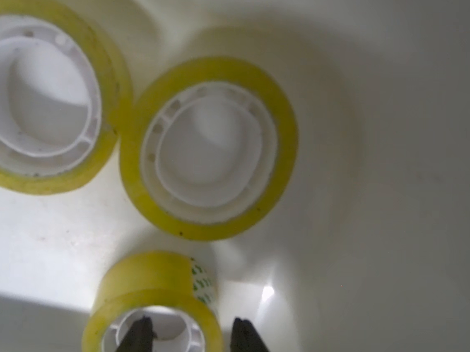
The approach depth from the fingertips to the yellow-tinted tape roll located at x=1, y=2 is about 0.007 metres.
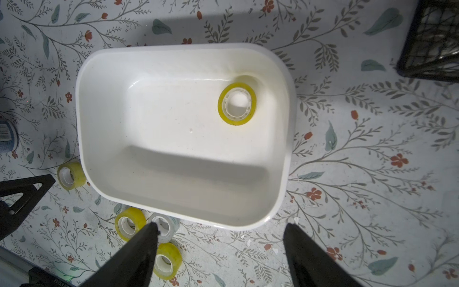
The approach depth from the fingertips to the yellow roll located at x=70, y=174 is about 0.177 metres.
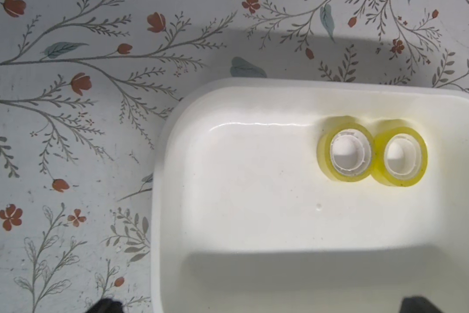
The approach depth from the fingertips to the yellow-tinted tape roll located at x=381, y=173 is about 0.145 metres.
